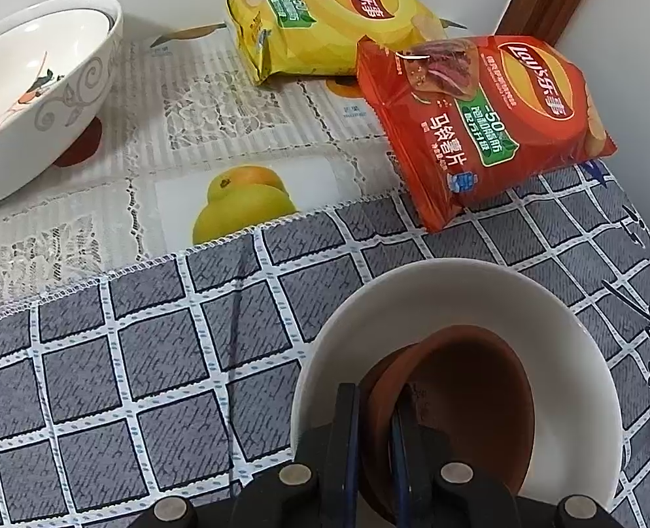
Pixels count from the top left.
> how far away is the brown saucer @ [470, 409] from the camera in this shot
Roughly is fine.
13 cm
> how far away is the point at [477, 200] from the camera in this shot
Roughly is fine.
21 cm
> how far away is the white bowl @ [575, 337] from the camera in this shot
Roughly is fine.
13 cm
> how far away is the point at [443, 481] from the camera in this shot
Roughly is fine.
7 cm
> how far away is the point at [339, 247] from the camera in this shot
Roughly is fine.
20 cm
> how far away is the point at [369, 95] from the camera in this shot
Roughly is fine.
22 cm
